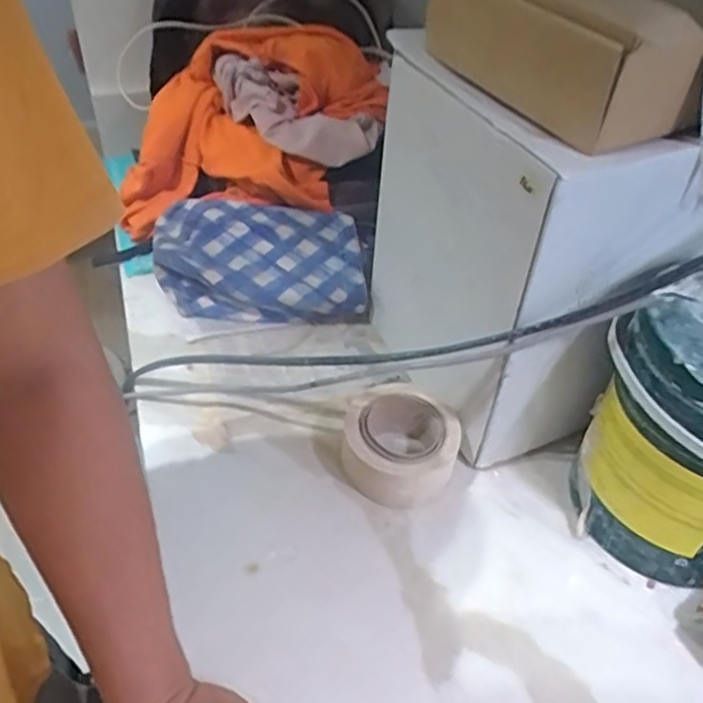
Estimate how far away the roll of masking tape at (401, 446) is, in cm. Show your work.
Opposite edges: (399, 384), (399, 507)
Real size: about 11.5 cm
Apparent size = 507 - 384 = 123 px
Focal length: about 640 px
Depth = focal length * real size / apparent size = 640 * 11.5 / 123 = 59.8 cm
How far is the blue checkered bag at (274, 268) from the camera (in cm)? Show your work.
Opposite edges: (152, 255), (369, 268)
Real size: about 25.5 cm
Apparent size = sqrt((369 - 152)^2 + (268 - 255)^2) = 217 px
Depth = focal length * real size / apparent size = 640 * 25.5 / 217 = 75.2 cm
